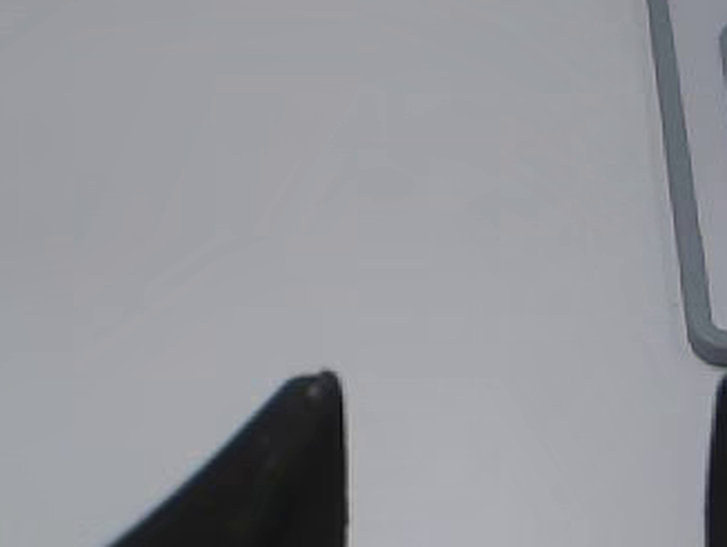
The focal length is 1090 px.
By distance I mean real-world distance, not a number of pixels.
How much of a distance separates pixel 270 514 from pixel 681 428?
0.292 meters

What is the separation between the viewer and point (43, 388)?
40.3 cm

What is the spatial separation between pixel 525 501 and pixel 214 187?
17.9cm

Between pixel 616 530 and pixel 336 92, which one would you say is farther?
pixel 336 92

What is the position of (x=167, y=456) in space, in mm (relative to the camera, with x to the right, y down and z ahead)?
(-63, 60, 382)

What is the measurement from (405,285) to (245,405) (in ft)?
0.231

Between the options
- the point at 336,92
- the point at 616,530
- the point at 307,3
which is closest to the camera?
the point at 616,530

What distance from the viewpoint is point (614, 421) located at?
366 millimetres

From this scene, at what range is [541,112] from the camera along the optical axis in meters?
0.448

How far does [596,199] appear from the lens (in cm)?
41.9

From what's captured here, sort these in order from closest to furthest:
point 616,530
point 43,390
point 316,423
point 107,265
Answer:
1. point 316,423
2. point 616,530
3. point 43,390
4. point 107,265

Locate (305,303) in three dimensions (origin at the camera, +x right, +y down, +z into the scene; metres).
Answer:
(-0.021, 0.011, 0.408)

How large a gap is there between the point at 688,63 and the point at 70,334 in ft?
0.875

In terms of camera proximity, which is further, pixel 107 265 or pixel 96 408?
pixel 107 265

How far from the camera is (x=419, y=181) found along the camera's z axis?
435 millimetres

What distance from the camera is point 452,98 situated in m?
0.458

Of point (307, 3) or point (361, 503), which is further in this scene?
point (307, 3)

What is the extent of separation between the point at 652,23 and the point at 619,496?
0.712 ft

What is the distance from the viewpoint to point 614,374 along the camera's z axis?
0.375 metres

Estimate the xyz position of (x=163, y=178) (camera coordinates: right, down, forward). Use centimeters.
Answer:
(-7.9, -3.8, 45.1)

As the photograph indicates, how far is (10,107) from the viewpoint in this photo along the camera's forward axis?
484 mm

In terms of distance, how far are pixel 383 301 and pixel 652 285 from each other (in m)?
0.099

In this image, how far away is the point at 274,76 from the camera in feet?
1.568
